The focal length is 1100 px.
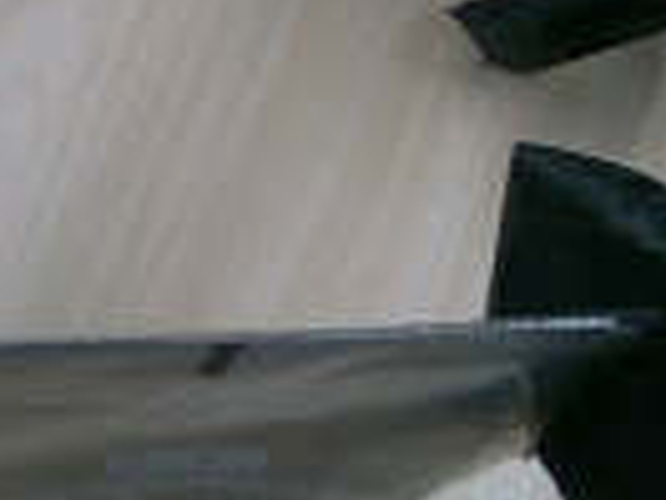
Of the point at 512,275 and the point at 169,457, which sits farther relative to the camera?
the point at 512,275

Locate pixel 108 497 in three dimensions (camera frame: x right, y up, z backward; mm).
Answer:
(-16, -17, -78)

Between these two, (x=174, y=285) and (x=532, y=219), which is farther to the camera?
(x=174, y=285)

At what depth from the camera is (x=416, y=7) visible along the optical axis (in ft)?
0.911

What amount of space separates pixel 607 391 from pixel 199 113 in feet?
0.554

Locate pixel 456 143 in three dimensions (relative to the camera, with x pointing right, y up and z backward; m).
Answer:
(0.027, 0.025, -0.263)

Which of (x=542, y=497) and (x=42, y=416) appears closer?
(x=42, y=416)

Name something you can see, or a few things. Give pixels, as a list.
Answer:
- small clear plastic packet (163,487)

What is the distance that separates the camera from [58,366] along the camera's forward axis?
0.211ft

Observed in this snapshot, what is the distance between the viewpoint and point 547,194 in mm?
101

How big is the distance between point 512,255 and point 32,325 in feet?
0.437

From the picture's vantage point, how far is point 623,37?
25.8 centimetres

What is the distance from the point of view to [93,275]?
0.224 m

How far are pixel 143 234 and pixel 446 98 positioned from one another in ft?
0.267

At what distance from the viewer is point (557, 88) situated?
27.8 cm

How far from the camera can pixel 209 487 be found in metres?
0.079

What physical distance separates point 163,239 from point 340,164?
45 millimetres

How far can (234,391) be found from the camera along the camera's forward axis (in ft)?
0.229
